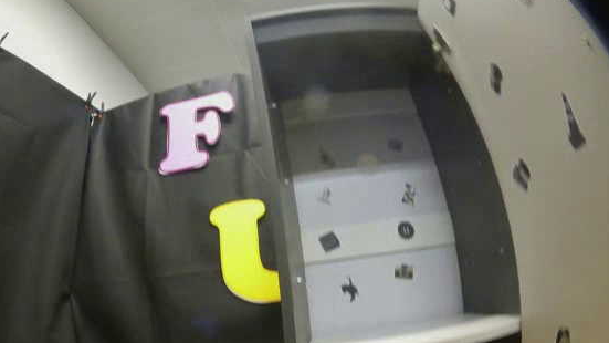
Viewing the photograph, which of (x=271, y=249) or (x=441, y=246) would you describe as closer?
(x=441, y=246)

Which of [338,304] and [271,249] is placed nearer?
[338,304]

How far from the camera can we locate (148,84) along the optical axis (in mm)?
3208

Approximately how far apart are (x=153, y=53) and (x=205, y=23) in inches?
23.73

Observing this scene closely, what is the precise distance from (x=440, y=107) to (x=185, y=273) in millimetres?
841

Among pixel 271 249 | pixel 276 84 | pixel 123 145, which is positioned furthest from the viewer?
pixel 123 145

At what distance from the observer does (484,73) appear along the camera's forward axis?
0.458 meters

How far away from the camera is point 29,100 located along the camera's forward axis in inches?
42.84

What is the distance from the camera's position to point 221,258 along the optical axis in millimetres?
951

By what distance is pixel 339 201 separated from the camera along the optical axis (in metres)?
0.770

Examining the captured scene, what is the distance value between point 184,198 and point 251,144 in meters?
0.301

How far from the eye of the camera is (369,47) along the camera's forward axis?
0.691 meters

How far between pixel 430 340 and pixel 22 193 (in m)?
1.273

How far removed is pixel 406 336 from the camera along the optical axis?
0.432 m

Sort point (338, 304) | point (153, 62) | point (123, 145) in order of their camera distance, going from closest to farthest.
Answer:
point (338, 304)
point (123, 145)
point (153, 62)

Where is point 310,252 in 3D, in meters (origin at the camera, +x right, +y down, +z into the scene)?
(0.013, 0.192, 0.722)

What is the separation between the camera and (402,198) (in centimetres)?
76.7

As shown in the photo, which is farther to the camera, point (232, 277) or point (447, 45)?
point (232, 277)

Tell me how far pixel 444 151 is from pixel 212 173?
2.372 feet

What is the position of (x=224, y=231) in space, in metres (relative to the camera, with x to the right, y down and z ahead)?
(-0.231, 0.196, 0.991)

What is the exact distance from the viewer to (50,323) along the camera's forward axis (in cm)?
80.4

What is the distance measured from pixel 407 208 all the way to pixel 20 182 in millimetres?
1214

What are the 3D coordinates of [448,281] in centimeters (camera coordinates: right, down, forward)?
(31.5, 24.2, 67.5)
